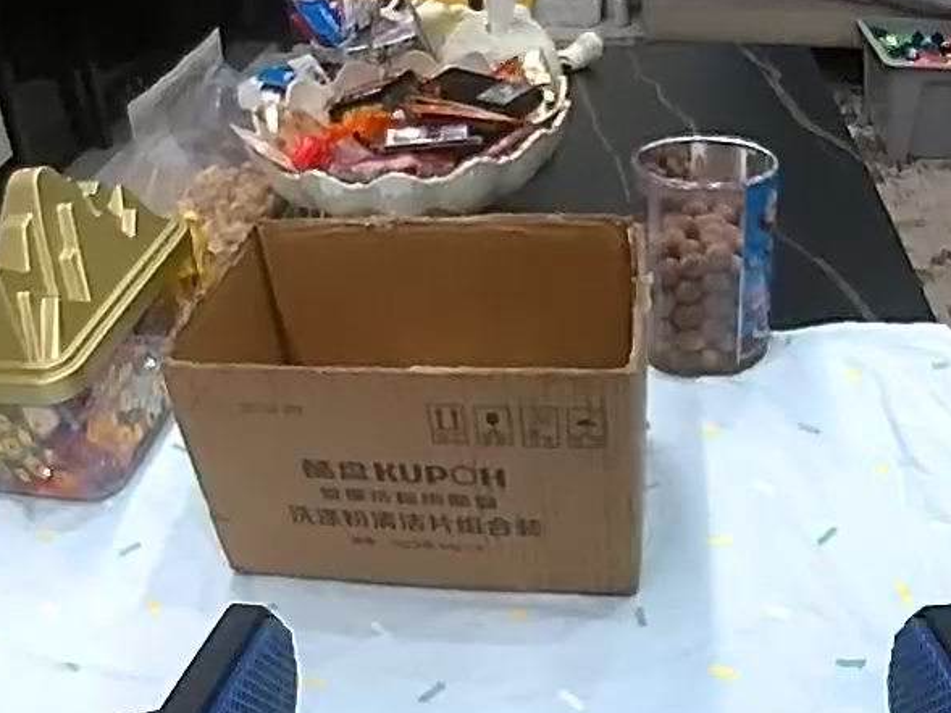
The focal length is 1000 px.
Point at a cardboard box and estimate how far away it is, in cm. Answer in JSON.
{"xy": [420, 402], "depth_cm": 44.6}
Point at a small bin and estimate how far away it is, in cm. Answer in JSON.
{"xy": [932, 110], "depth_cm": 183.5}
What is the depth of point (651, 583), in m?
0.521
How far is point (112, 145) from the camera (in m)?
2.244
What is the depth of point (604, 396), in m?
0.436
